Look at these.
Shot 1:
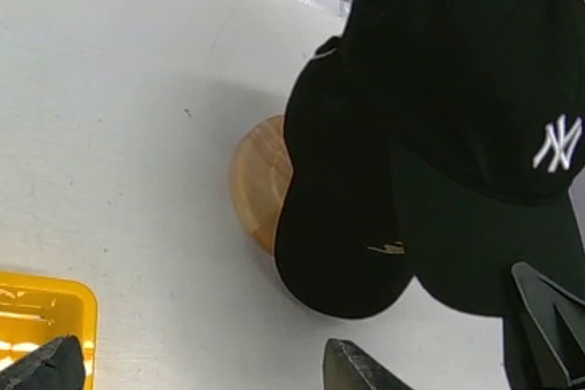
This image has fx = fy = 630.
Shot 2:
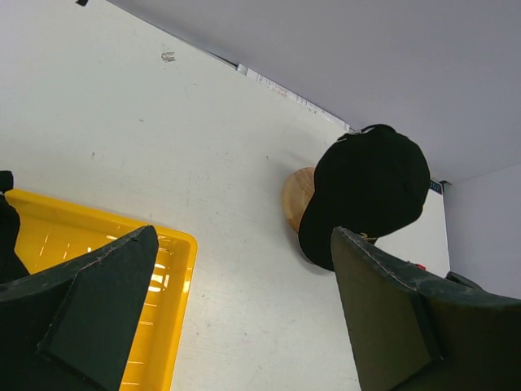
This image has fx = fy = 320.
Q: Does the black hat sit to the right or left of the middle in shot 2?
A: right
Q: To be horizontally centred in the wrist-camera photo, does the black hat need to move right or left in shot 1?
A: left
